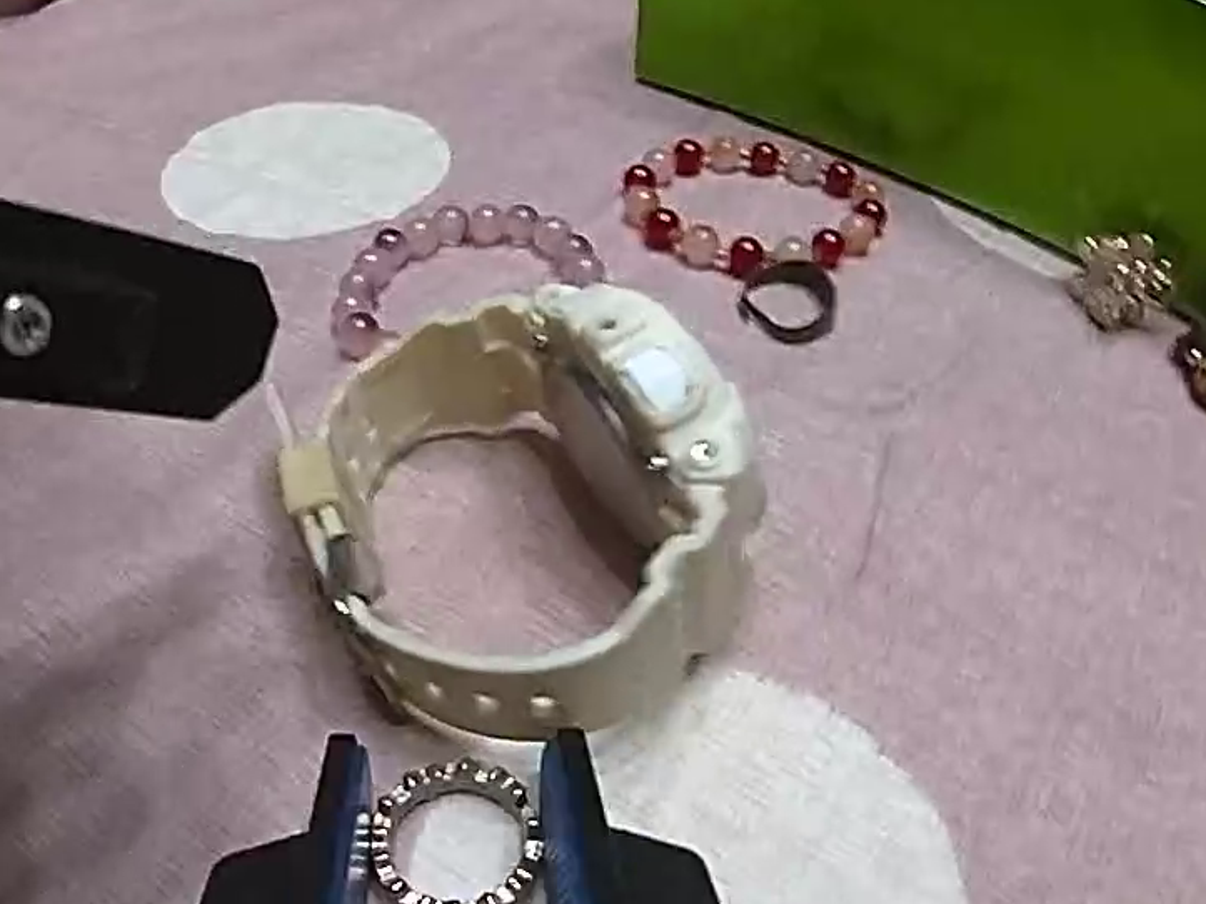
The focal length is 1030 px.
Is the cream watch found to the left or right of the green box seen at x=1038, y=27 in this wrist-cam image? left
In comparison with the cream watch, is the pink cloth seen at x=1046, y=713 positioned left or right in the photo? right
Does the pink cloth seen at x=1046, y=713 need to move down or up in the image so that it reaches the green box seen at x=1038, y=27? up
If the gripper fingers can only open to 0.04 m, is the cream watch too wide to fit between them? yes
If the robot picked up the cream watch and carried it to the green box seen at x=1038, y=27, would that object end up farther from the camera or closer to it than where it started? farther
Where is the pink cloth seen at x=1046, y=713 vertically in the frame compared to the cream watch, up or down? down
